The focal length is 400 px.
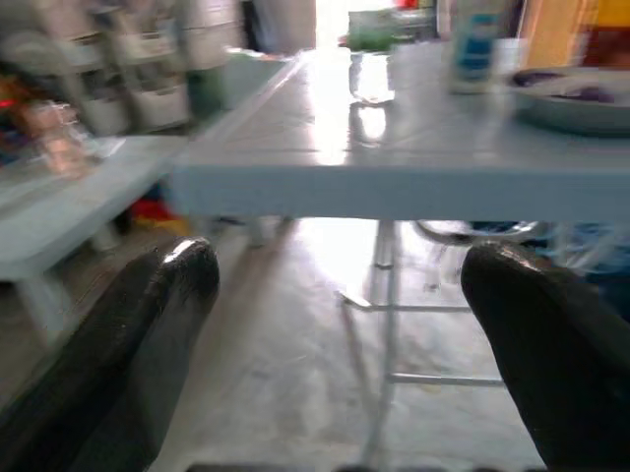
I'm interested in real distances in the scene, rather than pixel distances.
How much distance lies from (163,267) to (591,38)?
0.595m

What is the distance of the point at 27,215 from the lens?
940mm

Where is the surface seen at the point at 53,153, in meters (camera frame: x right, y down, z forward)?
(-0.695, -0.216, 1.047)

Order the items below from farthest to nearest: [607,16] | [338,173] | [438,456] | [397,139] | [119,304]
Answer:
[438,456] > [607,16] > [397,139] > [338,173] > [119,304]

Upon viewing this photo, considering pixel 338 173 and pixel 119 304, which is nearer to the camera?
pixel 119 304

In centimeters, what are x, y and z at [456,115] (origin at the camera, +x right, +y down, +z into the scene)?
(14.7, -12.9, 42.7)

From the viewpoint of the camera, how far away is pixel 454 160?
31.5 centimetres

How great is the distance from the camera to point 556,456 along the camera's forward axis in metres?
0.070

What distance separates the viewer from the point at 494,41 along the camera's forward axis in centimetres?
44.2

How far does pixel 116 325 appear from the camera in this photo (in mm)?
62

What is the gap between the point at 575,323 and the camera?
6.5cm

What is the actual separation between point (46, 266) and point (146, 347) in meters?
0.943

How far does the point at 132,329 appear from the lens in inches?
2.42

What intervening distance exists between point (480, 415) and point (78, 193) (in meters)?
1.132

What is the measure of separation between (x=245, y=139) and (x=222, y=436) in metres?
0.792

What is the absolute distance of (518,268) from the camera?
8.2cm

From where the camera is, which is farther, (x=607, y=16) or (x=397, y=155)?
(x=607, y=16)

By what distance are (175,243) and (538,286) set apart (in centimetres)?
7.4

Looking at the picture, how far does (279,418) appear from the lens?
96.5cm

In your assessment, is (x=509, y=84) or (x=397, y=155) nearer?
(x=397, y=155)

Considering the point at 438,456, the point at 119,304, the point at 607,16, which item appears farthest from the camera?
the point at 438,456

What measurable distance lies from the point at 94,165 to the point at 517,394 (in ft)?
4.339

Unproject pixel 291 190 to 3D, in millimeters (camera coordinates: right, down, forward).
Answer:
(-20, -35, 310)
